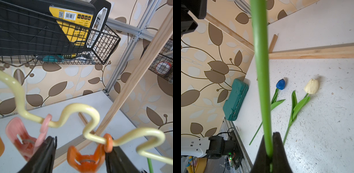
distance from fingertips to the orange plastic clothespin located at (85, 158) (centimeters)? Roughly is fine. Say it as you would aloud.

Two centimetres.

